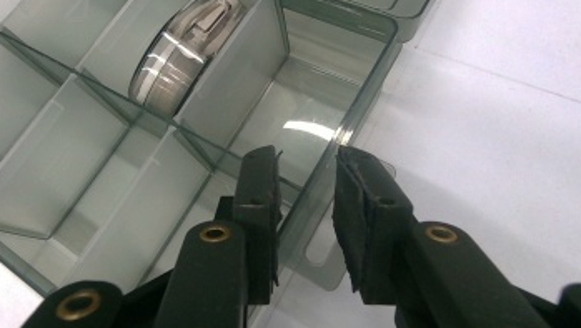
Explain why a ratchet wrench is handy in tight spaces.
It can keep turning a fastener with short back-and-forth swings, without being lifted off and repositioned.
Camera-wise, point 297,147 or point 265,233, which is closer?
Point 265,233.
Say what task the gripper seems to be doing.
Possibly sorting items in a compartment box
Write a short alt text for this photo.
Black gripper over a clear divided plastic box
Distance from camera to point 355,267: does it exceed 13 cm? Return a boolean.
False
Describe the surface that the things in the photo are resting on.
They are resting on a plain white surface.
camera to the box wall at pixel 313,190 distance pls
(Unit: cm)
About 9.2 cm.
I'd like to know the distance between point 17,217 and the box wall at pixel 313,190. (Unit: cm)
About 11.9 cm.
